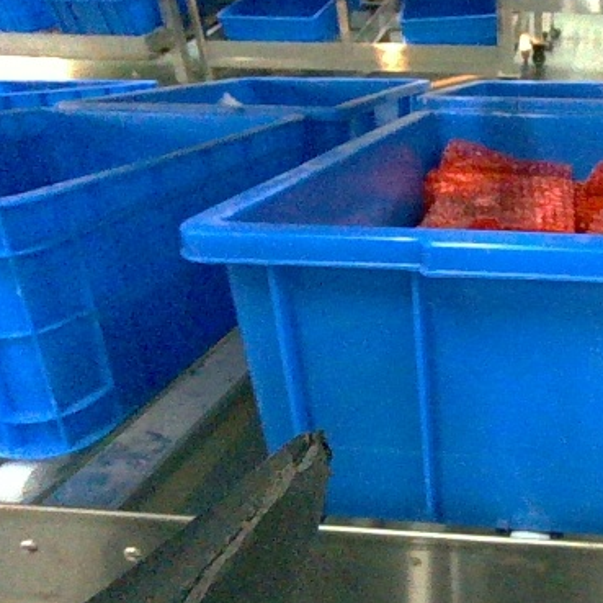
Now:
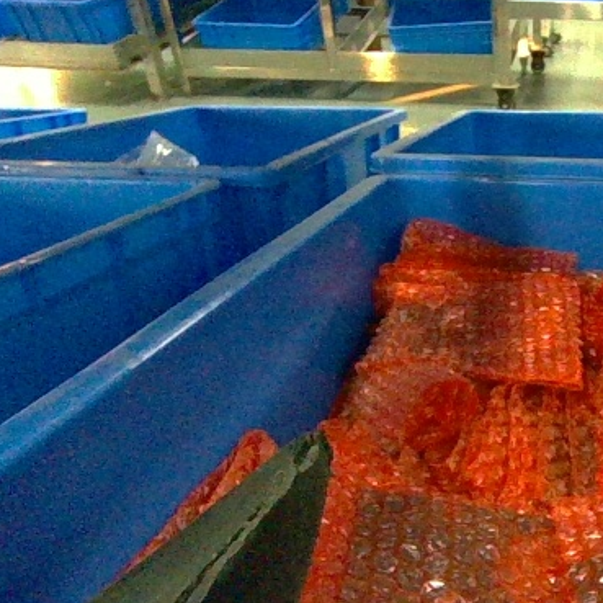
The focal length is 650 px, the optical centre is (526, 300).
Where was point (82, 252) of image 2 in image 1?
[232, 144]
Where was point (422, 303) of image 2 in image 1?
[460, 194]
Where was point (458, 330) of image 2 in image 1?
[487, 207]
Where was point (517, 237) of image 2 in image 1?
[527, 154]
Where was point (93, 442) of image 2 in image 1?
[304, 199]
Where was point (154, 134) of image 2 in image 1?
[227, 94]
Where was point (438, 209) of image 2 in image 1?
[469, 134]
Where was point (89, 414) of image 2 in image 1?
[302, 182]
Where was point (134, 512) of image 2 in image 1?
hidden
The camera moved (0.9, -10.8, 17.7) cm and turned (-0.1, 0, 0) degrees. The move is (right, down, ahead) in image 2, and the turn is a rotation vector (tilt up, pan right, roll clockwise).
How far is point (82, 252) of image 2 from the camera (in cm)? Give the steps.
Match in image 1: (232, 144)
Lens distortion: small
With the camera's turn undone = (232, 144) rotated by (0.1, 0, 0) degrees = (232, 143)
Parallax in x = 232 − 82 = 150 px
Pixels from centre = 232 − 526 = -294 px
Depth = (focal length × move right − pixels from centre × move ahead) ÷ parallax = (650 × 0.9 − (-294) × 17.7) ÷ 150 = (585 − (-5203.8)) ÷ 150 = 5788.8 ÷ 150 = 38.6 cm
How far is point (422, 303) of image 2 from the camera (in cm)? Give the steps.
Match in image 1: (460, 194)
Lens distortion: small
With the camera's turn undone = (460, 194) rotated by (0.1, 0, 0) degrees = (460, 193)
Parallax in y = 193 − 303 = -110 px
Pixels from centre = 193 − 300 = -107 px
Depth = (focal length × move down − pixels from centre × move ahead) ÷ parallax = (650 × (-10.8) − (-107) × 17.7) ÷ (-110) = (-7020 − (-1893.9)) ÷ (-110) = -5126.1 ÷ (-110) = 46.6 cm
